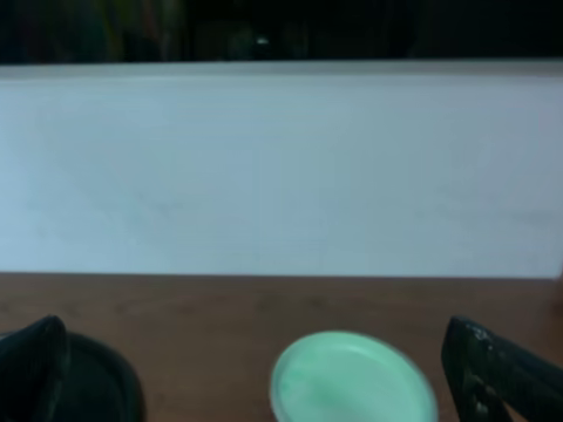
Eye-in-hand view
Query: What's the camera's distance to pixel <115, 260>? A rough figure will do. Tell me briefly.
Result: Depth: 697 mm.
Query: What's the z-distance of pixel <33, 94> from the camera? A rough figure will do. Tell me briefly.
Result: Close to 566 mm.
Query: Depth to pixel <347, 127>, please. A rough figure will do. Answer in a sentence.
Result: I'd say 621 mm.
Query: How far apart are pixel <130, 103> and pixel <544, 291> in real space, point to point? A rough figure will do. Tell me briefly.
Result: About 784 mm apart.
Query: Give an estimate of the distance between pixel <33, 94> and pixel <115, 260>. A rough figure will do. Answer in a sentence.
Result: It's about 318 mm.
